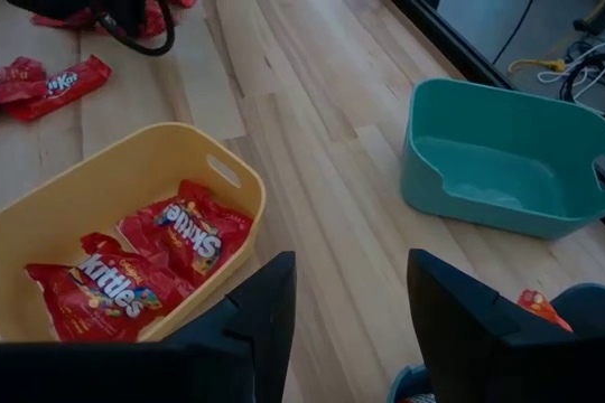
Scanning the gripper left-to-right across the camera view, does it line up with the red candy at x=73, y=83 before or after crossing where it is now? -> before
Nudging the red candy at x=73, y=83 sideways with fingers on its right side in the camera's view: away from the gripper or toward the gripper? -> away from the gripper
